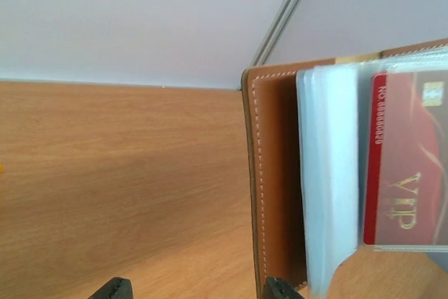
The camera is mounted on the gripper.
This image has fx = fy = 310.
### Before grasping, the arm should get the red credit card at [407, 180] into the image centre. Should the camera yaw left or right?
right

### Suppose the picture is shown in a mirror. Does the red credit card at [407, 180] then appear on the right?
no

